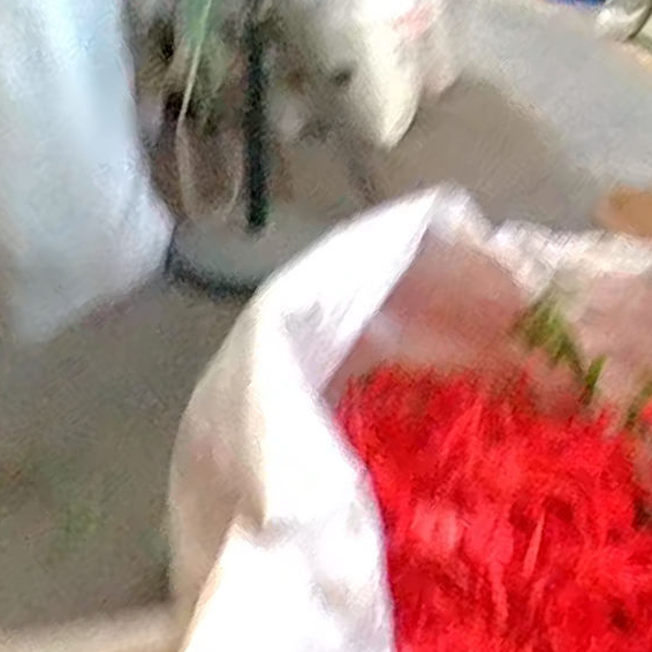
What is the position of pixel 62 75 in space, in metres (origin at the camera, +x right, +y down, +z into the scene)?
(-0.363, -0.348, 1.081)

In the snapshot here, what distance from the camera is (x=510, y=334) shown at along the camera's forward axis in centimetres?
76.6

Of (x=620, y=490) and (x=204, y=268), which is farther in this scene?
(x=204, y=268)

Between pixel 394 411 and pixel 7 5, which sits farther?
pixel 7 5

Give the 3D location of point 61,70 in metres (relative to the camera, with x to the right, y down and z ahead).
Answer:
(-0.363, -0.353, 1.077)

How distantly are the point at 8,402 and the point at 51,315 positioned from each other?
0.470 ft

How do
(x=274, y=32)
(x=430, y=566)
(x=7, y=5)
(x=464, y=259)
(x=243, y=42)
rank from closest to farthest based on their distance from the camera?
(x=430, y=566)
(x=464, y=259)
(x=7, y=5)
(x=243, y=42)
(x=274, y=32)

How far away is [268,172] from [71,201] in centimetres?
31.8

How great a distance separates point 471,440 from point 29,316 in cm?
74.2

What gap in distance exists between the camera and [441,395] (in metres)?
0.765

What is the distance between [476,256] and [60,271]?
2.340ft

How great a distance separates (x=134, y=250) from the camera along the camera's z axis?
1239 mm

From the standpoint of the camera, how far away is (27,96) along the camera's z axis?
42.14 inches

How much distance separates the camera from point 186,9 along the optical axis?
1.244 m

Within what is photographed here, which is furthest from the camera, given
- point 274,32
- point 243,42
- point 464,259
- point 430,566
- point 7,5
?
point 274,32

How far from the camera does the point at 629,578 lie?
26.25 inches

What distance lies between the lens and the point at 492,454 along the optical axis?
73.1 cm

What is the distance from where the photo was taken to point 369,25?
6.129ft

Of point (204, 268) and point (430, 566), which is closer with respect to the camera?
point (430, 566)

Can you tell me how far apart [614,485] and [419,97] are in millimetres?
1552

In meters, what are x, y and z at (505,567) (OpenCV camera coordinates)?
(0.156, 0.210, 0.650)

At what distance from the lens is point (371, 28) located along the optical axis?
186.4cm

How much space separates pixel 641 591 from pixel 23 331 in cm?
92.1
